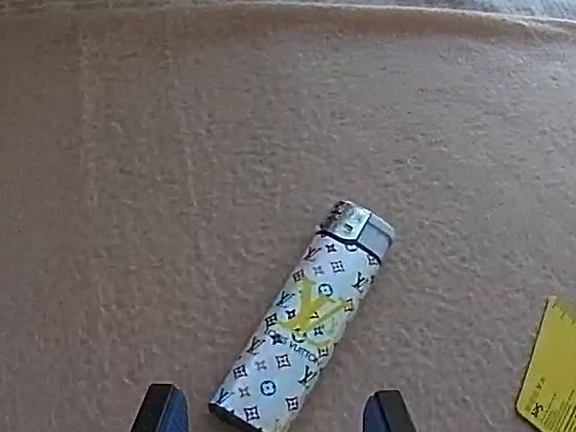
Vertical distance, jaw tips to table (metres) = 0.05
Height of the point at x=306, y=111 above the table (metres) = 0.00
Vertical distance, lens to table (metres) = 0.18
